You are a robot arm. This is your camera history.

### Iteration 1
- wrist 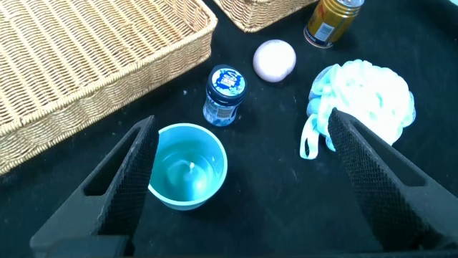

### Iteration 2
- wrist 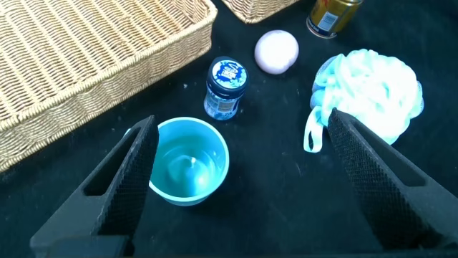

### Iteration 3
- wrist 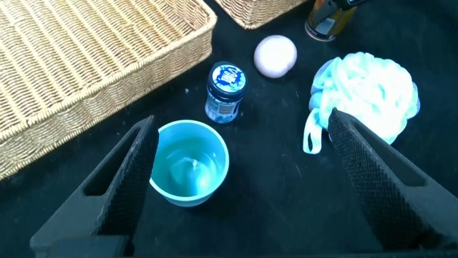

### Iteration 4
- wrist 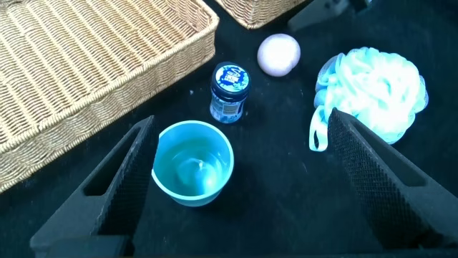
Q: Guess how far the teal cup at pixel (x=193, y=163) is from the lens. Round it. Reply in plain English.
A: I'd say 30 cm.
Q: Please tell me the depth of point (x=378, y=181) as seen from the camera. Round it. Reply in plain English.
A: Maybe 8 cm.
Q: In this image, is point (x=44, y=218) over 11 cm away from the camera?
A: yes
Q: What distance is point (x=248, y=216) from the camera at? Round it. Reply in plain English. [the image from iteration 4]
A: 29 cm or so.
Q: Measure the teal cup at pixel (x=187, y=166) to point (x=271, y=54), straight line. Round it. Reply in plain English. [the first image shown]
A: Just about 21 cm.
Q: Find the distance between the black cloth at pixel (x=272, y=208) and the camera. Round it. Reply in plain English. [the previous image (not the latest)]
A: Looks like 30 cm.
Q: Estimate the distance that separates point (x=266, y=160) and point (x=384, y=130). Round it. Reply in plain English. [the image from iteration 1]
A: The distance is about 15 cm.
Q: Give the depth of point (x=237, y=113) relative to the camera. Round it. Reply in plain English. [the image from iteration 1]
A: Its depth is about 35 cm.
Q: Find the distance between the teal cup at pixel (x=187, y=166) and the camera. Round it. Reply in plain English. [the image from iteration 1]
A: 30 cm or so.
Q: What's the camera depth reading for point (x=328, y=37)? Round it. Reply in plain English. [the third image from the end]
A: Point (x=328, y=37) sits about 43 cm away.
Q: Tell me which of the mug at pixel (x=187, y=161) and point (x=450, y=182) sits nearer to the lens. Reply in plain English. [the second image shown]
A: The mug at pixel (x=187, y=161) is the nearer one.
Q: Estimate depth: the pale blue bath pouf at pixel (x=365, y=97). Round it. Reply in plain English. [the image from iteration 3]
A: Around 29 cm.
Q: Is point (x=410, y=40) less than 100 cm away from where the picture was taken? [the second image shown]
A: yes
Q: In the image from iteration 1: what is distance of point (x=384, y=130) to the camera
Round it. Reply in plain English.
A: It's about 29 cm away.
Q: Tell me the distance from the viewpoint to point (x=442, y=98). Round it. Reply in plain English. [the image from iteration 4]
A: Point (x=442, y=98) sits about 40 cm away.
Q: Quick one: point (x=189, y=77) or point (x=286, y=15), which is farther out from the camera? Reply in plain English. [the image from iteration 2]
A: Point (x=286, y=15) is deeper.
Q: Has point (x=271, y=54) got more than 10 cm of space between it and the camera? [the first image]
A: yes
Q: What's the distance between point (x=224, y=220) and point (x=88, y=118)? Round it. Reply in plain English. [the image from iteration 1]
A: About 22 cm.
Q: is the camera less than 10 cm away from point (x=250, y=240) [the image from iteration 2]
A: no
